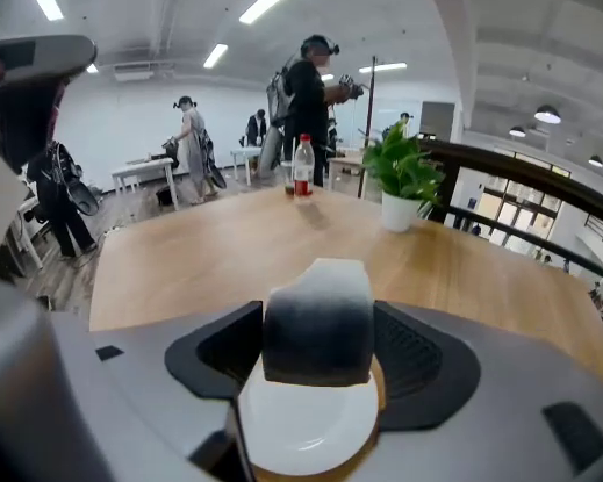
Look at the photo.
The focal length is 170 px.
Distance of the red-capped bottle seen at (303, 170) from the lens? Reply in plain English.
The camera depth at the red-capped bottle seen at (303, 170) is 51.1 centimetres.
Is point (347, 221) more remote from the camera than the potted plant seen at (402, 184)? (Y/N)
Y
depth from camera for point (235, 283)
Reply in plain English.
The z-distance from the camera to point (235, 283) is 28.9 centimetres.
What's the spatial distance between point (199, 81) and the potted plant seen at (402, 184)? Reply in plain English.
The straight-line distance between point (199, 81) and the potted plant seen at (402, 184) is 688.9 centimetres.
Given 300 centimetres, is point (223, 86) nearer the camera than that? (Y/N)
N
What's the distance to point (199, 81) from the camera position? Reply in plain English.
Relative to the camera, point (199, 81) sits at a depth of 383.9 centimetres.
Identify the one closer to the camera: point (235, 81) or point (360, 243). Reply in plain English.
Of the two, point (235, 81) and point (360, 243), the one nearest the camera is point (360, 243).
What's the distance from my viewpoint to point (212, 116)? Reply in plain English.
Looking through the camera, point (212, 116) is about 466.9 centimetres away.
